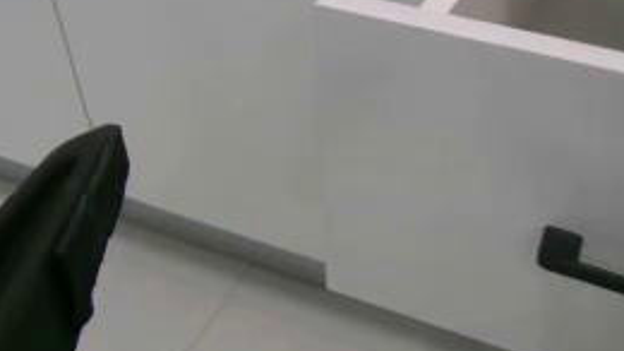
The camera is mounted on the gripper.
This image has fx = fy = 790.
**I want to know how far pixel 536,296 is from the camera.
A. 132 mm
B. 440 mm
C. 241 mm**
B

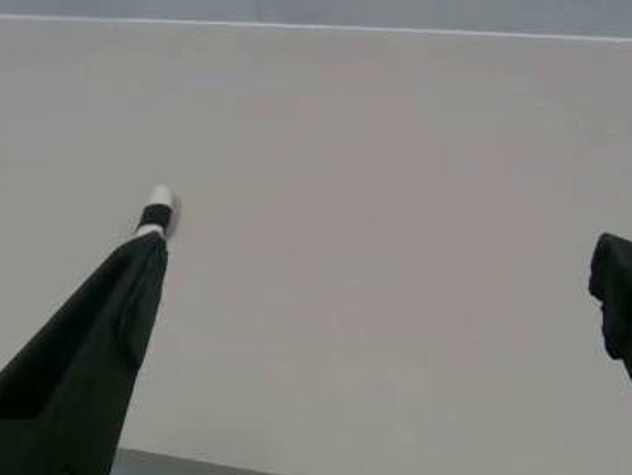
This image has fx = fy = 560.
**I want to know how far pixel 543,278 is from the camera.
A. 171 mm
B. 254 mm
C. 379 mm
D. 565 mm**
C

